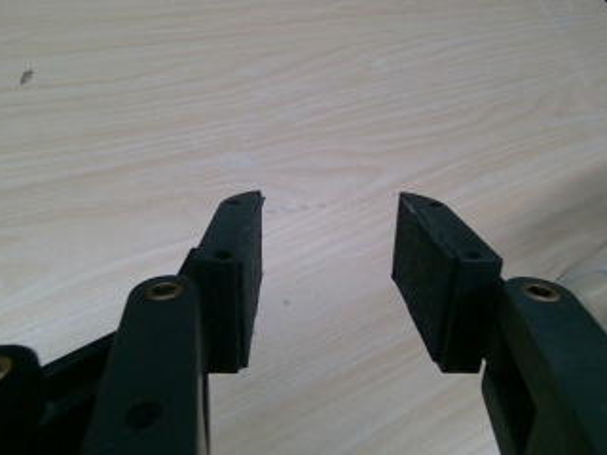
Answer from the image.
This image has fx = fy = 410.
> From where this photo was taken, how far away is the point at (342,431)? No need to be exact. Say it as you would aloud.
eighteen centimetres
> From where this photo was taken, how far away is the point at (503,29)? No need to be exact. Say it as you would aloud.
forty-four centimetres
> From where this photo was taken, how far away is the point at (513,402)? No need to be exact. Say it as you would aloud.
seven centimetres
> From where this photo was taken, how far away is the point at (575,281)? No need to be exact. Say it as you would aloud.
twenty-three centimetres
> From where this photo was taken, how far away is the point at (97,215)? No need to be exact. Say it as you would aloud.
twenty-one centimetres
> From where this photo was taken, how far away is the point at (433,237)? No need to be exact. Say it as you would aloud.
nine centimetres
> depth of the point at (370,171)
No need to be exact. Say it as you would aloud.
twenty-seven centimetres
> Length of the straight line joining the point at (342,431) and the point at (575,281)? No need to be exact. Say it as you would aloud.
sixteen centimetres
